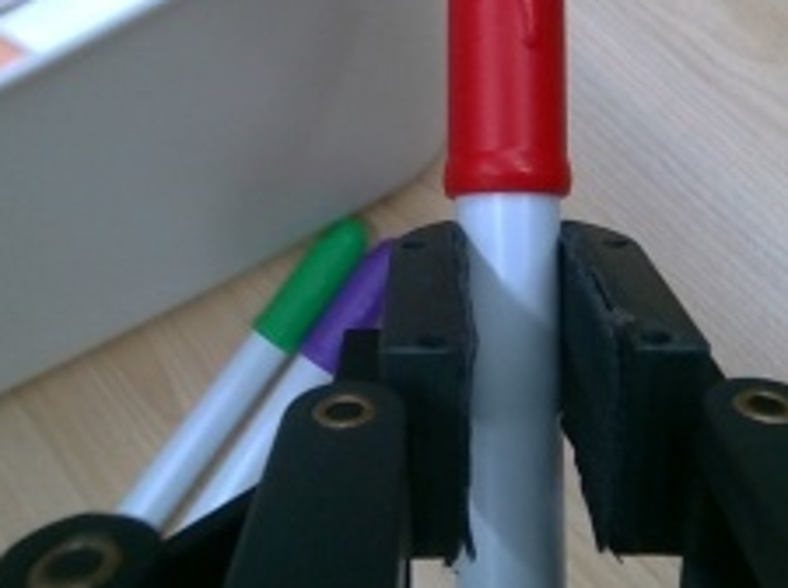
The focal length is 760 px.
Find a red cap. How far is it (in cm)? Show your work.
Location: (509, 68)
Edges: (450, 24), (562, 24)
Size in the image = 562 − 450 = 112 px
Actual size ≈ 1.5 cm
Depth = focal length × actual size ÷ size in the image = 760 × 1.5 ÷ 112 = 10.2 cm
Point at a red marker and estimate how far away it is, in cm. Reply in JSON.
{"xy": [509, 120], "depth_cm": 9.4}
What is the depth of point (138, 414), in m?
0.25
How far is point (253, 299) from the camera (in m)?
0.26
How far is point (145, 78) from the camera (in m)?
0.13
